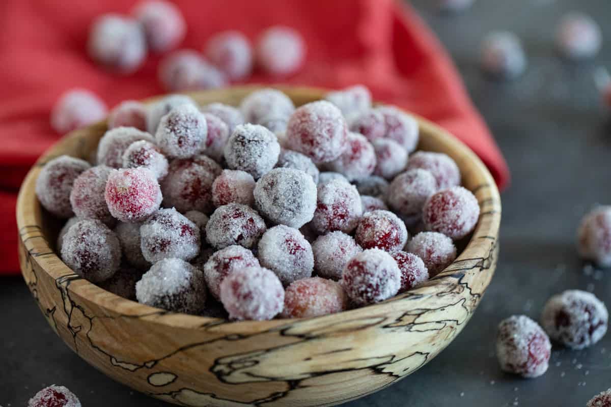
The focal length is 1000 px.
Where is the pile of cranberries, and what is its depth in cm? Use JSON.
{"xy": [259, 204], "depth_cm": 32.5}
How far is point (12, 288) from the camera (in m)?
0.407
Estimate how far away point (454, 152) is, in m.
0.383
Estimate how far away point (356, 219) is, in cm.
33.7
